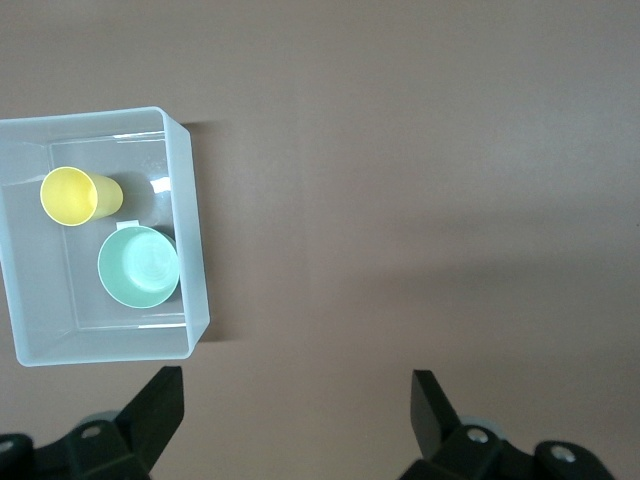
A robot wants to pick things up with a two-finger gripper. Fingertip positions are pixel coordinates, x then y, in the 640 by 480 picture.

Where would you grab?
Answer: [[99, 163], [110, 225]]

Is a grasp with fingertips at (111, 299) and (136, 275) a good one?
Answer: Yes

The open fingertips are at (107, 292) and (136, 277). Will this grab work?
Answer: Yes

